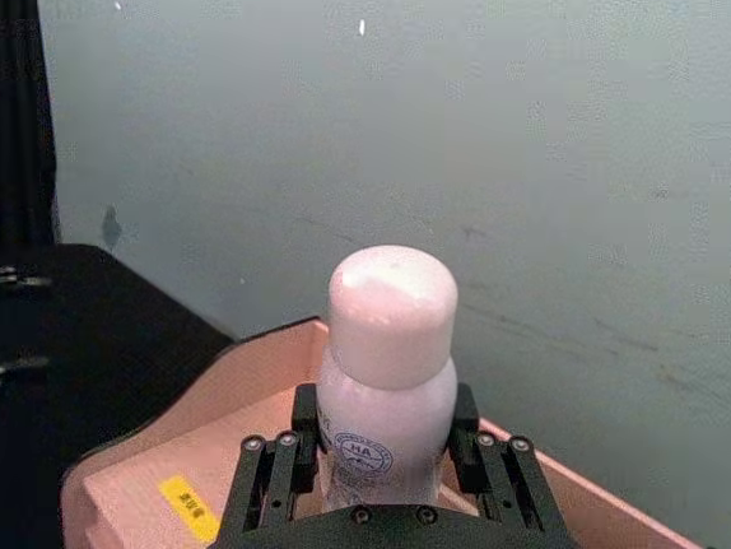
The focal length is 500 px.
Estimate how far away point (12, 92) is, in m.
0.850
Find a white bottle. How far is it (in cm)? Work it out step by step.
Position in the image: (386, 386)
Endpoints: (320, 378), (456, 378)
Size in pixels = 456 - 320 = 136 px
Physical size: about 3.7 cm
Depth = focal length * physical size / size in pixels = 500 * 3.7 / 136 = 13.6 cm
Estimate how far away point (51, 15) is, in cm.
83.0
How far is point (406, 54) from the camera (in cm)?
39.1
